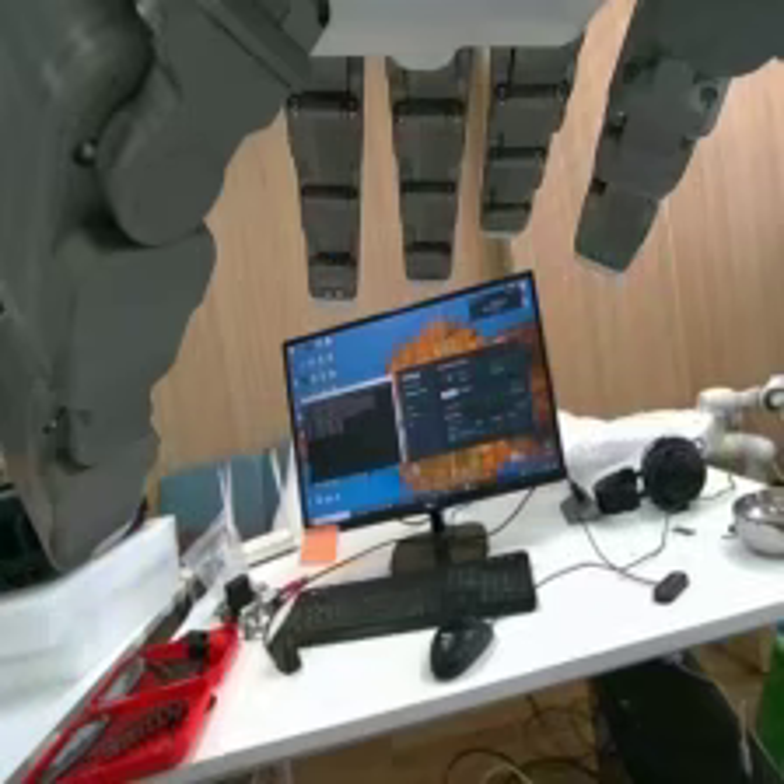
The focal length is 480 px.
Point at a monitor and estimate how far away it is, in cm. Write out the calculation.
Location: (432, 407)
Endpoints: (296, 434), (552, 390)
Size in pixels = √((552 - 296)² + (434 - 390)²) = 260 px
Physical size ≈ 53.7 cm
Distance from the camera = focal length · physical size / size in pixels = 480 · 53.7 / 260 = 99.1 cm
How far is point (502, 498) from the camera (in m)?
1.212
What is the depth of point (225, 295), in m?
2.698
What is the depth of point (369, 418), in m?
1.017
